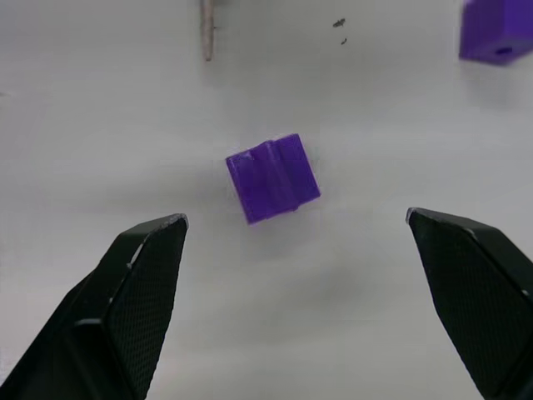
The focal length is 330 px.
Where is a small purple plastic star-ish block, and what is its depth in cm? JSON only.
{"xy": [272, 178], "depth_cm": 13.2}
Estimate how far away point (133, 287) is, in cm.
6.4
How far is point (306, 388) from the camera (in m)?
0.13
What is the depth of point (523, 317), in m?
0.06
